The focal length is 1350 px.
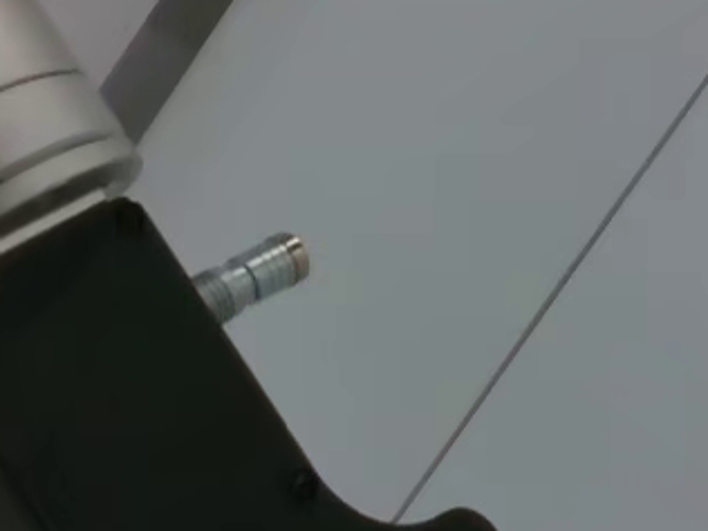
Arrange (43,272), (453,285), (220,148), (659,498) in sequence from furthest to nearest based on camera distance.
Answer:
1. (220,148)
2. (453,285)
3. (659,498)
4. (43,272)

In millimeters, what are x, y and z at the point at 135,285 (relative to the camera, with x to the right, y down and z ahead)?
(-31, 3, 189)

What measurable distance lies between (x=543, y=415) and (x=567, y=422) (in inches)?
0.55

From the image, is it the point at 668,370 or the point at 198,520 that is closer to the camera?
the point at 198,520

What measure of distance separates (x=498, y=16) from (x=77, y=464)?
593 millimetres

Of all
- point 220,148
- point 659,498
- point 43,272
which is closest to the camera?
point 43,272

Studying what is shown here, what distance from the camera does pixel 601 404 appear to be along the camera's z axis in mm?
600

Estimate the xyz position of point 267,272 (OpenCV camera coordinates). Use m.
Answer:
(-0.014, 0.001, 0.217)

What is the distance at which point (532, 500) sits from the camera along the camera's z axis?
1.980 ft

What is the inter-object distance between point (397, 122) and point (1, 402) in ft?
1.959

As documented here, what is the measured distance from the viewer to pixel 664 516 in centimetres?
55.8

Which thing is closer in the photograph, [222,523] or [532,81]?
[222,523]

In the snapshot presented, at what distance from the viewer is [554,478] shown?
0.601 m

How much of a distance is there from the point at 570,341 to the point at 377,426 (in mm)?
114

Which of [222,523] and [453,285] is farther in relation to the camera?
[453,285]

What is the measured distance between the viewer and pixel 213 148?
0.876 m

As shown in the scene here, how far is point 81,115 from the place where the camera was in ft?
0.603

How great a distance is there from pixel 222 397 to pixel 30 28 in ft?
0.190

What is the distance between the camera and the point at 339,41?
0.829m

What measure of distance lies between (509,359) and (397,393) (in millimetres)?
66

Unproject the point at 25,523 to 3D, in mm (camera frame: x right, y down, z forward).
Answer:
(-43, 34, 176)

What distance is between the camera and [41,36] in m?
0.188

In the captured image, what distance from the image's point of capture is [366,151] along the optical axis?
2.523ft
